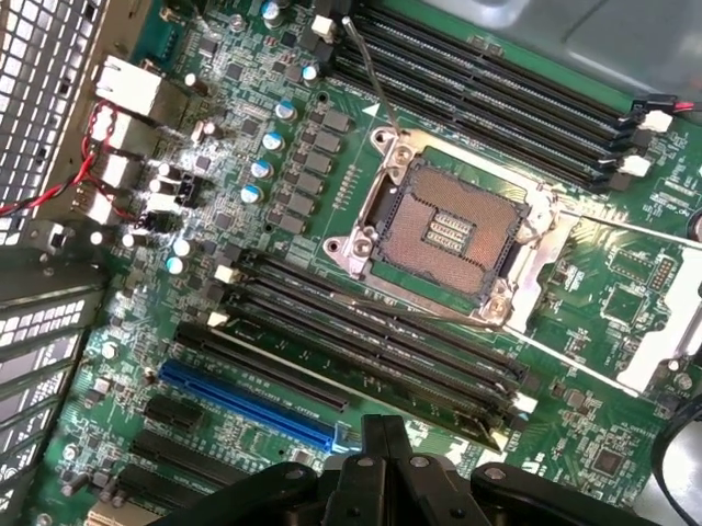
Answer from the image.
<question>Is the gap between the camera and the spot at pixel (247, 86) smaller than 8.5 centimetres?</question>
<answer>no</answer>
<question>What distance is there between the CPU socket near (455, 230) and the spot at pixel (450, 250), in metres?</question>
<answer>0.01 metres</answer>
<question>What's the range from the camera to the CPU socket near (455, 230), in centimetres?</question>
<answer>21 centimetres</answer>
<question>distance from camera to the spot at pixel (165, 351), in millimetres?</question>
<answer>216 millimetres</answer>
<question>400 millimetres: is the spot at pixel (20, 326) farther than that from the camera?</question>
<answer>no</answer>
